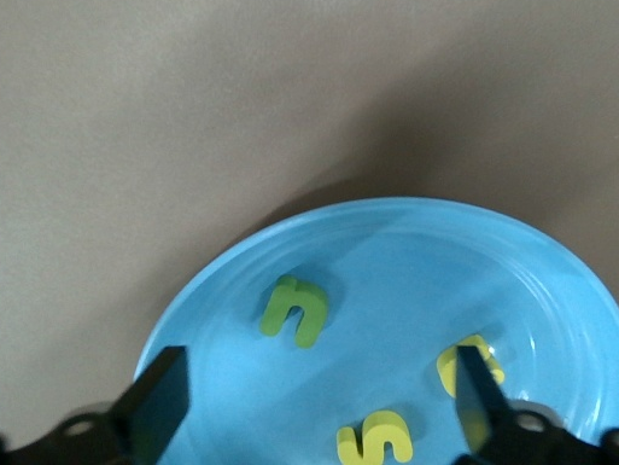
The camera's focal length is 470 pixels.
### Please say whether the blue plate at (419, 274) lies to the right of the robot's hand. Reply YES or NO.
YES

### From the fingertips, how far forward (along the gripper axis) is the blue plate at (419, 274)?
roughly 1.8cm

